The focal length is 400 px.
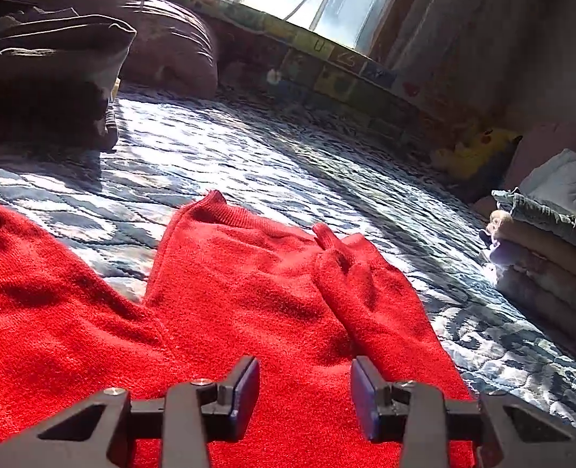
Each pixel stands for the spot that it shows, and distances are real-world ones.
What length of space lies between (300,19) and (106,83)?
1.409m

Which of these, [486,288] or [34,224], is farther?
[486,288]

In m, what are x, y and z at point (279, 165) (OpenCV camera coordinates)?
(-0.016, -0.132, 0.768)

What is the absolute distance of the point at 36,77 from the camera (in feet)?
1.305

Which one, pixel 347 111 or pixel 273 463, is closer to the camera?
pixel 273 463

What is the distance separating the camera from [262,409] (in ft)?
0.635

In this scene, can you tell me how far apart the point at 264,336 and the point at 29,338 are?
0.145m

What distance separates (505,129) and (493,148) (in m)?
0.204

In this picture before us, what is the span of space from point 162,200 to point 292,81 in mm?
1541

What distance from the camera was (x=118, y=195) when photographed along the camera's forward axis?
36.1 centimetres

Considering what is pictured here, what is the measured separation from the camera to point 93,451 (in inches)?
2.42

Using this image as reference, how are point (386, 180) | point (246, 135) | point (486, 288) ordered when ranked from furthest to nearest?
point (386, 180), point (246, 135), point (486, 288)

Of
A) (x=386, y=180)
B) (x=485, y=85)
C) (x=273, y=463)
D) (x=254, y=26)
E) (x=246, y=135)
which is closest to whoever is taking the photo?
(x=273, y=463)

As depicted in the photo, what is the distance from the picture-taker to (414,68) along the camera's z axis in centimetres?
175.1

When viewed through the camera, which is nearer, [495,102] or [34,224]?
[34,224]

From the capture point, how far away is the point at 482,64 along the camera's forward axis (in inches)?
69.36

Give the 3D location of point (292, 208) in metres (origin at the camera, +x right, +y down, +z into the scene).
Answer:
(0.006, -0.034, 0.530)

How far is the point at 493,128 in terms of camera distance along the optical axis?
176.5cm

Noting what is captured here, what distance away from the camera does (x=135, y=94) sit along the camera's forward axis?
962 mm

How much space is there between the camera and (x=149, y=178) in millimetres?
434

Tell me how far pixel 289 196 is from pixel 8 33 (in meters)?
0.489

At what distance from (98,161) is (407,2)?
71.19 inches

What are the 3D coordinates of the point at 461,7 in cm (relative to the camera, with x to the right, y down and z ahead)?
(82.0, -113.0, 160.7)
